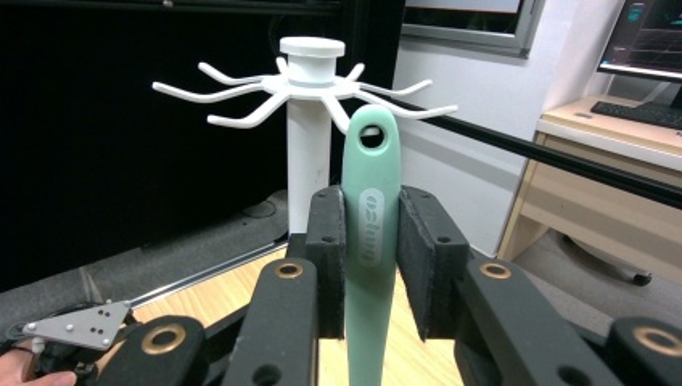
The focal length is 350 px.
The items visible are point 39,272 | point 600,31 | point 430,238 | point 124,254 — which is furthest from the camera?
point 124,254

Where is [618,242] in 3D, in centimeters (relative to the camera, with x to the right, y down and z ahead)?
(98.8, 17.6, 123.3)

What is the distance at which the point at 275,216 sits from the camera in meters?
1.855

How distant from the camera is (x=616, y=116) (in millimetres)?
1279

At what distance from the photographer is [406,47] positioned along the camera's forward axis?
163.7 cm

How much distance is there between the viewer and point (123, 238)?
133.2 centimetres

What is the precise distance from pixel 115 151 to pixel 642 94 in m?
2.174

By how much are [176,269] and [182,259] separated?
62 millimetres

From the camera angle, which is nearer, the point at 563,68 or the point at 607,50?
the point at 563,68

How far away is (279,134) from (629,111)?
1405mm

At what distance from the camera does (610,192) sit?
121.1 centimetres

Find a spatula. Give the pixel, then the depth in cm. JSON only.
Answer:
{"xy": [370, 217], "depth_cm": 10.1}

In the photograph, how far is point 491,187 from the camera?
1500 mm

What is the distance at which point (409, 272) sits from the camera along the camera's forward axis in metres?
0.092

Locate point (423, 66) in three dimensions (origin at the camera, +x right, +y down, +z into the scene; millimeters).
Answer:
(379, -573, 1588)

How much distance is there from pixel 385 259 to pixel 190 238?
5.587ft

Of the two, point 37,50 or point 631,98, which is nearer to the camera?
point 37,50

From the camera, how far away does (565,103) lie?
1399mm
